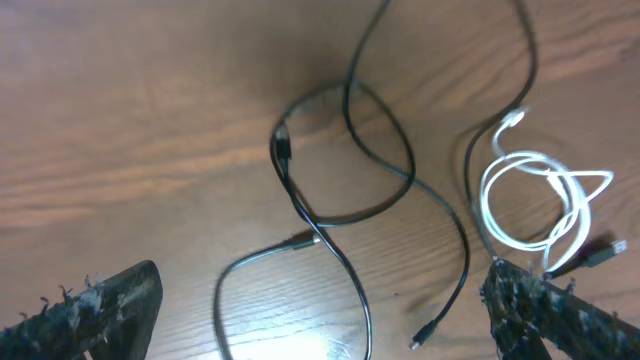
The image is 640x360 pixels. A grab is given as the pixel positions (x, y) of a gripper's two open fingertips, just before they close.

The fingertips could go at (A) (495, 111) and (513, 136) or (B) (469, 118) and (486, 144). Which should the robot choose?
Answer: A

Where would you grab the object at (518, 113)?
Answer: [[495, 111], [516, 135]]

